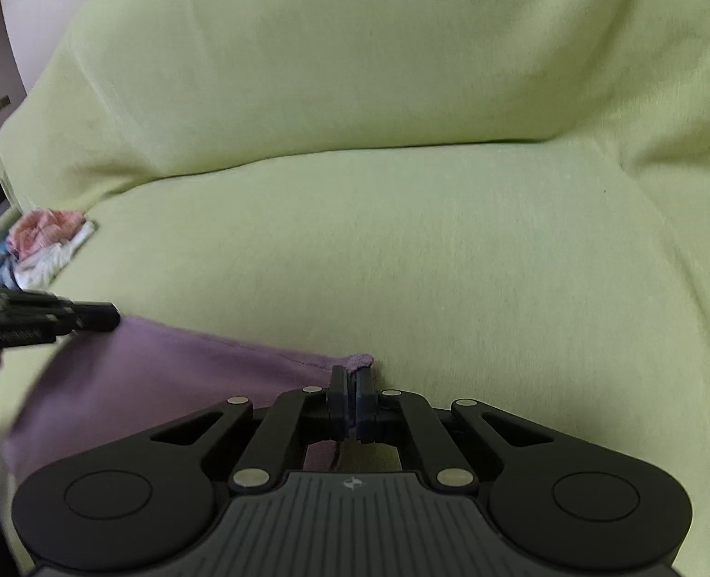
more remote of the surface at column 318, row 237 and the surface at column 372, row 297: The surface at column 318, row 237.
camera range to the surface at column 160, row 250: 34.5 cm.
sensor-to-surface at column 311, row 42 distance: 35.2 cm.
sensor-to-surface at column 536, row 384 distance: 16.5 cm.
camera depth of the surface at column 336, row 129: 44.4 cm.
